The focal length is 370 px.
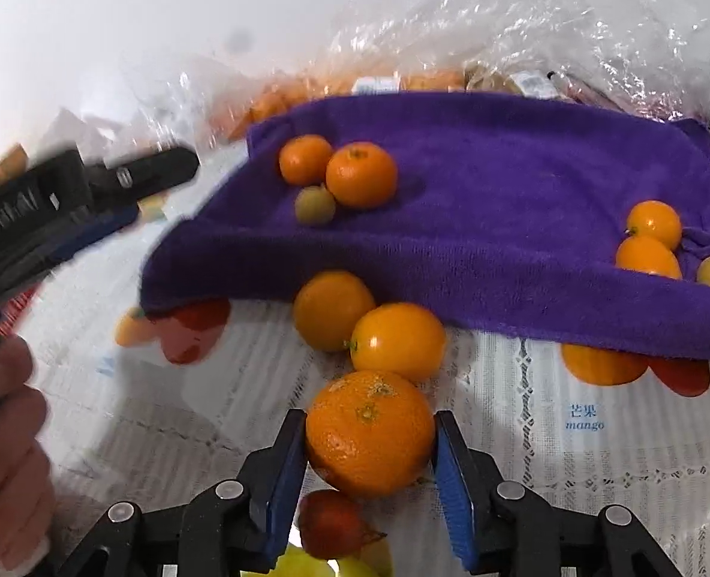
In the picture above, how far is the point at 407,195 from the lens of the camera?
0.733ft

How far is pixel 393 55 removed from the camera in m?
0.341

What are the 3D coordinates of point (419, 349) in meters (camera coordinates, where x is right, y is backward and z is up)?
(0.022, -0.122, -0.020)

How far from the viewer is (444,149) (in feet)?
0.859

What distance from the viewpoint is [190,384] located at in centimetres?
16.1

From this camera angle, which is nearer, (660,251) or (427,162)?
(660,251)

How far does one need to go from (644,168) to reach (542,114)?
92mm

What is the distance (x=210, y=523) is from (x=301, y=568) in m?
0.060

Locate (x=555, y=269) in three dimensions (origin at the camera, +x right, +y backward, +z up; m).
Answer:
(0.073, -0.121, 0.008)

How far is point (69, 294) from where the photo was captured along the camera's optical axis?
0.251m

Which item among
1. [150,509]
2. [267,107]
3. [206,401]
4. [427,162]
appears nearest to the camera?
[150,509]

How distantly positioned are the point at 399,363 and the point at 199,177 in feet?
0.966

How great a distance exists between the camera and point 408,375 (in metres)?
0.123

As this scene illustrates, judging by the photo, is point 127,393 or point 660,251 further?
point 127,393

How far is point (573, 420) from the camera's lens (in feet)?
0.379

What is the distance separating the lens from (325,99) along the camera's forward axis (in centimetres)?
30.6

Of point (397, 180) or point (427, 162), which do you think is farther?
point (427, 162)

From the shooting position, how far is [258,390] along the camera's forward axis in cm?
15.3

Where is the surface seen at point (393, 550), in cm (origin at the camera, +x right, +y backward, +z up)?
(1.2, -9.8, -8.5)

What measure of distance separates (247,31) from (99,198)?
44.5 cm

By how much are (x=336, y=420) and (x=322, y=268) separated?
0.079 metres

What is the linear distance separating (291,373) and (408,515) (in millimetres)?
78

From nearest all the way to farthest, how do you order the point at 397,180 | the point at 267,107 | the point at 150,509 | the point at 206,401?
the point at 150,509 < the point at 206,401 < the point at 397,180 < the point at 267,107
